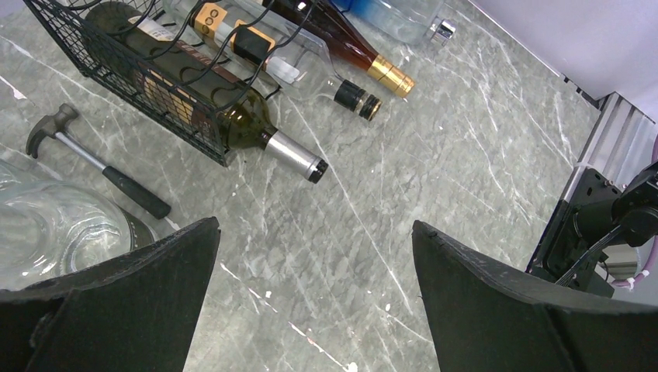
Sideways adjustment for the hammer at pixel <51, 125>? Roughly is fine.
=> Left by 29cm.
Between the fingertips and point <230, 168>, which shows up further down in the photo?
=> The fingertips.
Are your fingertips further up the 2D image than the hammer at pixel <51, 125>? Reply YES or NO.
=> NO.
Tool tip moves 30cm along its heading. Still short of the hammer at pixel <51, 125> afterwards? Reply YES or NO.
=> NO.
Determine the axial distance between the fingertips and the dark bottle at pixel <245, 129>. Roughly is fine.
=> 19cm.
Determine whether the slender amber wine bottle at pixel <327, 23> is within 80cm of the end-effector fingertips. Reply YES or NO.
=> YES.
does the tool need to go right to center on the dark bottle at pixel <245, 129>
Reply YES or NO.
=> NO.
